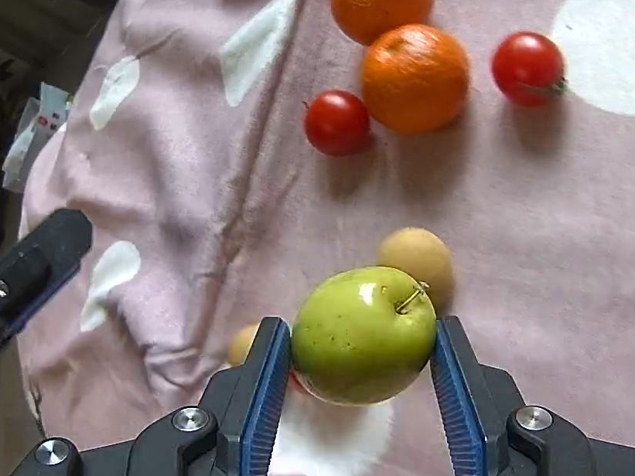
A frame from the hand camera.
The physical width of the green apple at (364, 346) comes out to 3.7 centimeters.
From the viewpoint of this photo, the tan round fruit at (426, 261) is 15.5 centimeters away.
